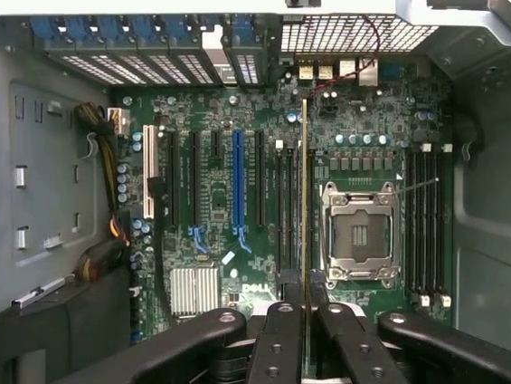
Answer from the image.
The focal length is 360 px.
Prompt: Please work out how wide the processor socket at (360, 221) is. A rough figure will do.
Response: ~73 mm

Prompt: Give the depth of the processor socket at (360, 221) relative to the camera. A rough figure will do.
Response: ~339 mm

